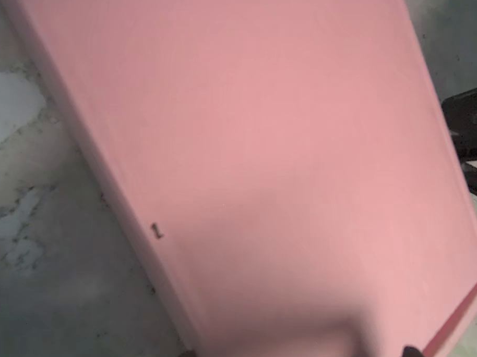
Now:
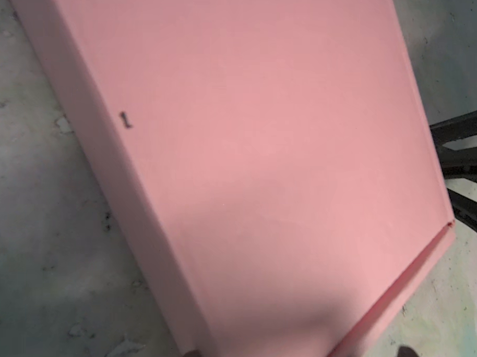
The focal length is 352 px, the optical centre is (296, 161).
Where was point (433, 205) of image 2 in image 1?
[470, 249]
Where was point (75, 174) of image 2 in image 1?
[121, 244]
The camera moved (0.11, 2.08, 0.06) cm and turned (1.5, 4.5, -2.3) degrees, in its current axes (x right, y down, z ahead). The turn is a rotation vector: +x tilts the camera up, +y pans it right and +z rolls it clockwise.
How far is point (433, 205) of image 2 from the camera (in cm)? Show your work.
Match in image 1: (470, 249)
Lens distortion: small, but non-square pixels can throw off triangulation
Depth by eye ≈ 13.6 cm
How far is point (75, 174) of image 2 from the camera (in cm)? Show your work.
Match in image 1: (121, 244)
Lens distortion: small, but non-square pixels can throw off triangulation
Depth by eye ≈ 10.3 cm
